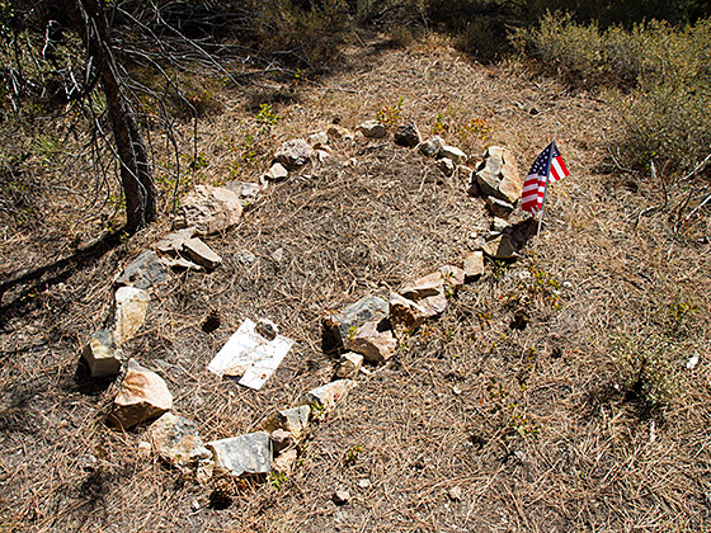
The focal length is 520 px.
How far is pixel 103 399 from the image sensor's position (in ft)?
10.7

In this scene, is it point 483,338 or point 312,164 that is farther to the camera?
point 312,164

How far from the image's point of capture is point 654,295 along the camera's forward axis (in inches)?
152

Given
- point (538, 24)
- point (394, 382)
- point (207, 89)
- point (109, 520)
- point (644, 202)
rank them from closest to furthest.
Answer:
point (109, 520)
point (394, 382)
point (644, 202)
point (207, 89)
point (538, 24)

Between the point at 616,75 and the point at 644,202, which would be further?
the point at 616,75

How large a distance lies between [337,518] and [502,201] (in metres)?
2.89

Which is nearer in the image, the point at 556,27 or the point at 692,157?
the point at 692,157

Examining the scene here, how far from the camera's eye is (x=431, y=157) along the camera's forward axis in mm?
4895

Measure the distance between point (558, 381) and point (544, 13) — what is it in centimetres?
652

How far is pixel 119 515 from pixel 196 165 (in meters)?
3.32

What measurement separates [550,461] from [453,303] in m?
1.25

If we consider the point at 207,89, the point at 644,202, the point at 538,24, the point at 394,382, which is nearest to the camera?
the point at 394,382

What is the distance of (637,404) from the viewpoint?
322 centimetres

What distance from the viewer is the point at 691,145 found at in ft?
16.1

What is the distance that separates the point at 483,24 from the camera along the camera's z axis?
7764mm

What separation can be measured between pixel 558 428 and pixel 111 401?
2.73 m

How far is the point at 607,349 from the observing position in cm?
351

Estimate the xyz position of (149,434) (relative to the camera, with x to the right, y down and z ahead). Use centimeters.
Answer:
(-122, 99, 311)

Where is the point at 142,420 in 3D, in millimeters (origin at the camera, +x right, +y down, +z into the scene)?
(-1268, 921, 3144)

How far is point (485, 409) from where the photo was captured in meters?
3.25

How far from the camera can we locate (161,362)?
3.51m

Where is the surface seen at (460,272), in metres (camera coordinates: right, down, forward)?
(0.80, 0.04, 3.94)

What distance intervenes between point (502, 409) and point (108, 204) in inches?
149
